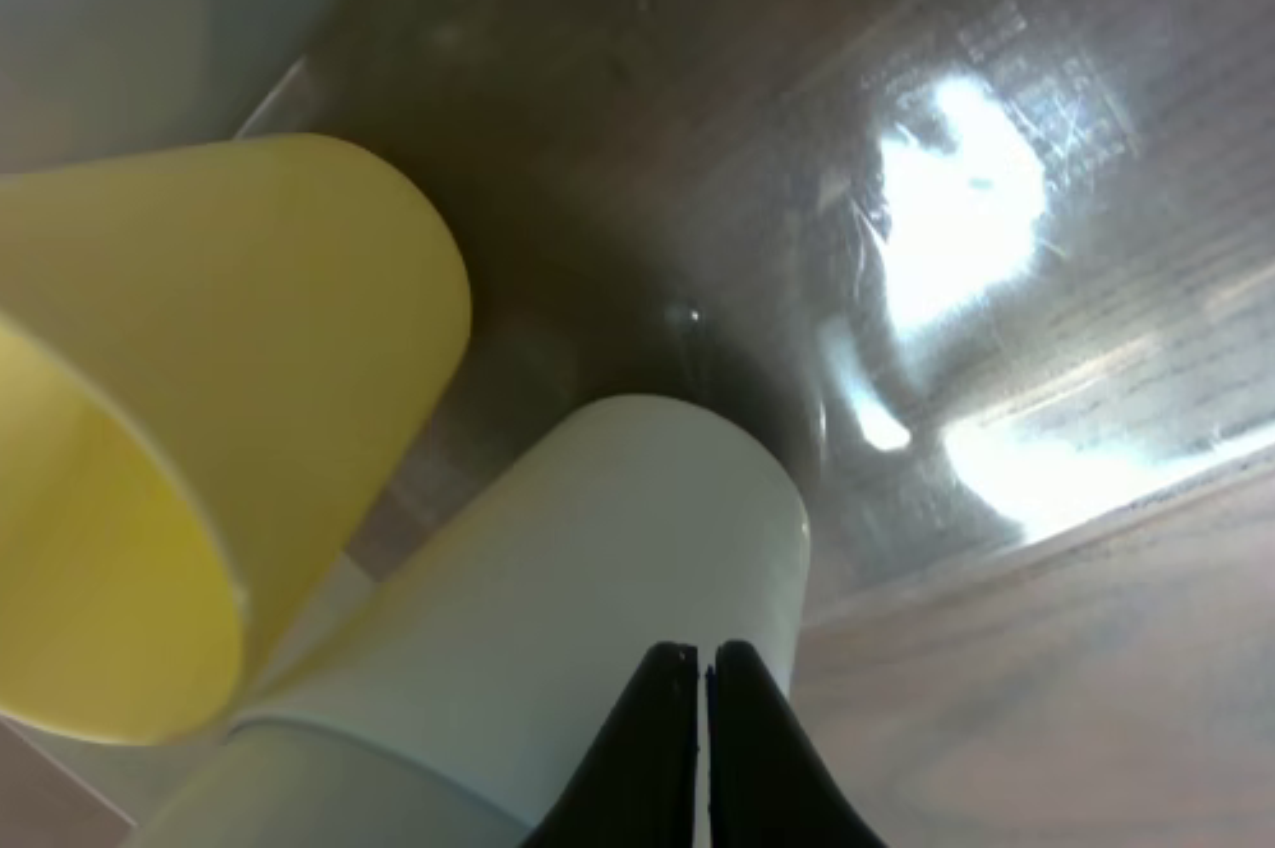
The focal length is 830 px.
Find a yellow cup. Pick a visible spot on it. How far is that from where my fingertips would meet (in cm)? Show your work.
Where the fingertips would meet: at (675, 683), depth ~ 9.5 cm
Yellow cup: at (162, 325), depth ~ 8.9 cm
Ahead = object depth - fingertip depth = 8.9 - 9.5 = -0.6 cm
Right of the fingertips ~ -5.6 cm
Down from the fingertips ~ -4.1 cm
Straight-line distance = sqrt(ahead**2 + right**2 + down**2) = sqrt((-0.6)**2 + (-5.6)**2 + (-4.1)**2) = 7.0 cm
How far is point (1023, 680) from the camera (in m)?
0.186
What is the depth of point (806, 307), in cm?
15.3
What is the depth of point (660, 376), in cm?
16.7
